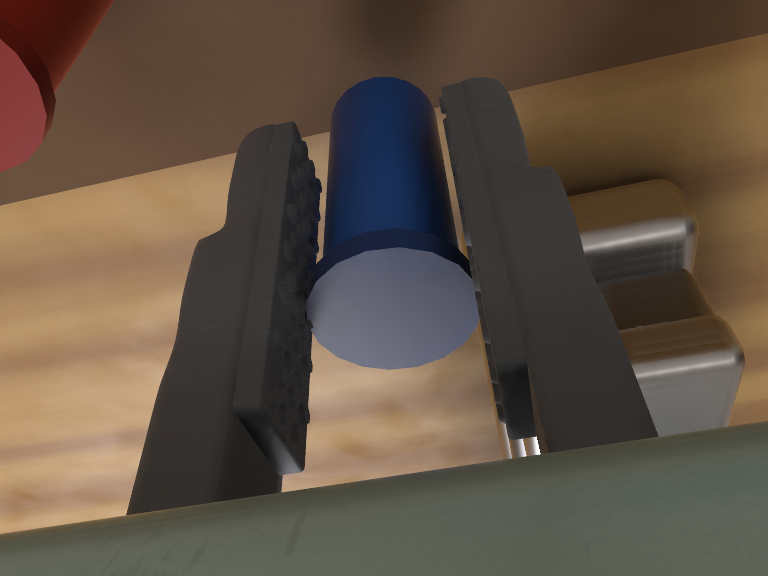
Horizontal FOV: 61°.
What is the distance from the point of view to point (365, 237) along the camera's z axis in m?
0.089

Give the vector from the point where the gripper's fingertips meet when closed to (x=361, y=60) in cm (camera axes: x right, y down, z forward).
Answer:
(-0.3, -1.0, 1.0)

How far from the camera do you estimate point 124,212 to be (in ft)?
0.545

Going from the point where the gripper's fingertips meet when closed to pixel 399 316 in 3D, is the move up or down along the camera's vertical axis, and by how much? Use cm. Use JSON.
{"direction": "down", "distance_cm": 4.3}

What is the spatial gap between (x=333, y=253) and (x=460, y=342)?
2.5cm

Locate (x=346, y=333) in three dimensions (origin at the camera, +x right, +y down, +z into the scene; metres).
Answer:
(-0.006, 0.007, 0.098)

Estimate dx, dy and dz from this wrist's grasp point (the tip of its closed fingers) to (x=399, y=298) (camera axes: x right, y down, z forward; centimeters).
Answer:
(0.4, 4.0, -3.6)

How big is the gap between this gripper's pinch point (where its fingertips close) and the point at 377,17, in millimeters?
17

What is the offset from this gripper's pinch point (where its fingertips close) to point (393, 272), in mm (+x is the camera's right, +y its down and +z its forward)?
(3, 37, -39)

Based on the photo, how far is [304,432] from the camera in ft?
0.279

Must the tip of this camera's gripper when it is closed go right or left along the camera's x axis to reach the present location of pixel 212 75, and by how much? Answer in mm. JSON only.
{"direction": "left", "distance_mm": 35}

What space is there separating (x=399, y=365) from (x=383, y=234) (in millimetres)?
25

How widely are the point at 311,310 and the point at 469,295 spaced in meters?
0.023

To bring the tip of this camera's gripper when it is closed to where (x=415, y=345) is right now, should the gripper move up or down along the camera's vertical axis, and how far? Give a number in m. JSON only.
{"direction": "down", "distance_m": 0.048}

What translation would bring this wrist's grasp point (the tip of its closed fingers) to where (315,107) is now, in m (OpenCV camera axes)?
(-0.014, -0.002, 0.018)

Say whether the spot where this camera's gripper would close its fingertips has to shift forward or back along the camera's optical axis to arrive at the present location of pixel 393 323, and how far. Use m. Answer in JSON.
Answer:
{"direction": "back", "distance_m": 0.032}

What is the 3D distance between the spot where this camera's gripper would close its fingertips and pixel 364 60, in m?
0.014

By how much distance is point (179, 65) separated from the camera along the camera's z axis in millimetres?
139

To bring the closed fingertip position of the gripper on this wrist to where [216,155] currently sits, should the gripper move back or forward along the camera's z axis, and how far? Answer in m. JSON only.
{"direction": "forward", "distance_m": 0.026}

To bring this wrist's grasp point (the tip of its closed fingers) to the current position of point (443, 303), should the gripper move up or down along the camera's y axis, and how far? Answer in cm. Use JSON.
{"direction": "down", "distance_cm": 4.1}
